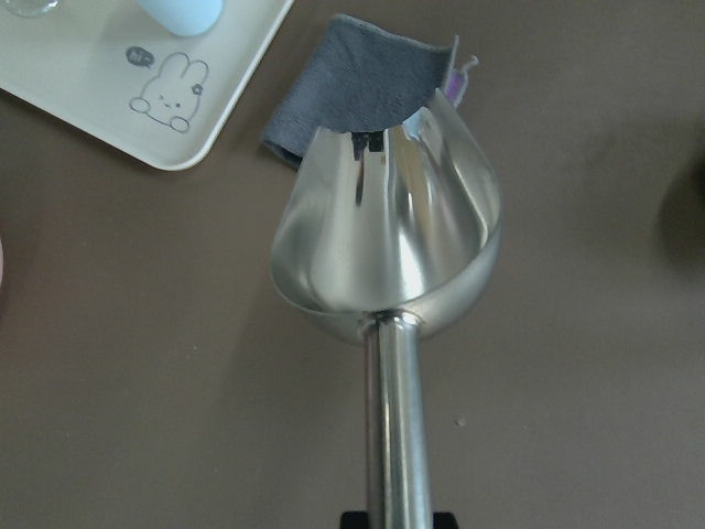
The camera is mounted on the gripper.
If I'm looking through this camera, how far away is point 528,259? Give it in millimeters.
385 millimeters
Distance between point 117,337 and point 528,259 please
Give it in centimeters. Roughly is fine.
33 centimeters
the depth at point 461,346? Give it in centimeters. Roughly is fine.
38 centimeters
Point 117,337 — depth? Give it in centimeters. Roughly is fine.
42 centimeters
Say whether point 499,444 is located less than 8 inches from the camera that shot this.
no
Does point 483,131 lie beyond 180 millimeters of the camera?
yes
